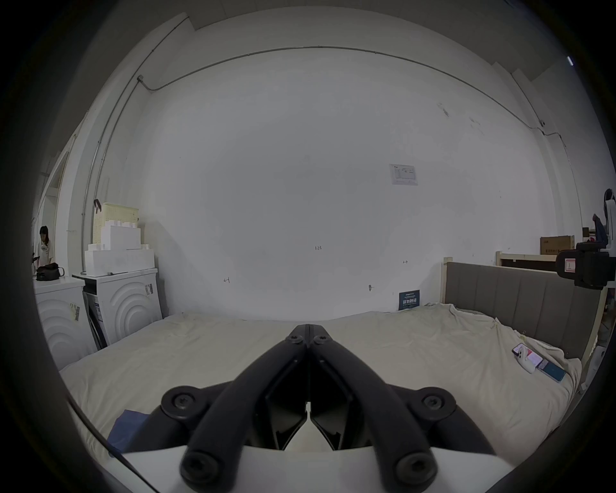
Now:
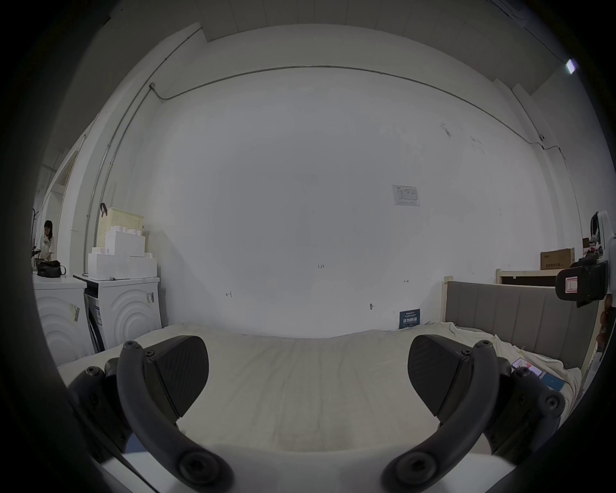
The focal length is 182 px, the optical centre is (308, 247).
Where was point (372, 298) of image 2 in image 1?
[371, 279]
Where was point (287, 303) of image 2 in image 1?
[286, 286]
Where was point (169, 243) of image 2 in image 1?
[165, 233]
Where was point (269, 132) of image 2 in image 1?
[260, 114]
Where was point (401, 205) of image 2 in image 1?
[399, 184]
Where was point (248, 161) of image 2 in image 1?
[240, 144]
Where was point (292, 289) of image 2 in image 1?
[290, 271]
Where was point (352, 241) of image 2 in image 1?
[349, 222]
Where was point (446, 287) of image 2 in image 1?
[445, 268]
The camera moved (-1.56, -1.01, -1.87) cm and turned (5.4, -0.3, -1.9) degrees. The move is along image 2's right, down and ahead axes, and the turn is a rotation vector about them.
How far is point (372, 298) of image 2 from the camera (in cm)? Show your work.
In image 1: (371, 279)
Lens distortion: small
Without the rotation = (371, 279) rotated by (-5.4, 0.3, 1.9) degrees = (372, 299)
Parallax in y = 299 - 298 = 1 px, too small to triangulate
Estimated depth ≈ 114.5 cm
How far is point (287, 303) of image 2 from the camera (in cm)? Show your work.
In image 1: (286, 286)
Lens distortion: small
Without the rotation = (286, 286) rotated by (-5.4, 0.3, 1.9) degrees = (285, 304)
Parallax in x = 285 - 287 = -2 px, too small to triangulate
Estimated depth ≈ 115.1 cm
